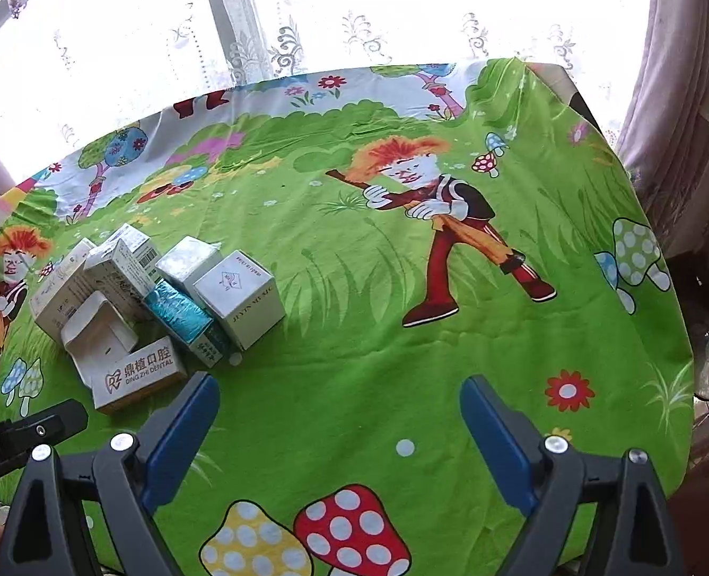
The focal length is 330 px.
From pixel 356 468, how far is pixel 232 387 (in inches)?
3.66

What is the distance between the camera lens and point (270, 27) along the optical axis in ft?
1.34

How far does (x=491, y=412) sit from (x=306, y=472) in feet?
0.38

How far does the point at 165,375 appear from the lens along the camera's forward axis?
0.603ft

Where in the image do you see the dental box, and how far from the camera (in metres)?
(140, 373), 0.182 metres

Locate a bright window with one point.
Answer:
(336, 18)

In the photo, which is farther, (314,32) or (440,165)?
(314,32)

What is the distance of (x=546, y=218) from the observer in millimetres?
241

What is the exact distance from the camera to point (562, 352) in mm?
179

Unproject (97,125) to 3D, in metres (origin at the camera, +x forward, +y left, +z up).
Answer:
(0.465, 0.542, 0.344)

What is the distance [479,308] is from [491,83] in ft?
1.03

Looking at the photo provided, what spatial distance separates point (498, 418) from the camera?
0.08m

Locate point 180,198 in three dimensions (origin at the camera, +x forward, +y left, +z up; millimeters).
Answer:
(355, 216, 112)

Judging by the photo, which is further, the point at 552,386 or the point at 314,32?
the point at 314,32

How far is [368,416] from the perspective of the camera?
0.17m

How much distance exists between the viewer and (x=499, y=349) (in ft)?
0.62

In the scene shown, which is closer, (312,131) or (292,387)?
(292,387)

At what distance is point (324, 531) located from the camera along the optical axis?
0.14 meters

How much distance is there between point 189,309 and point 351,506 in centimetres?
15.6
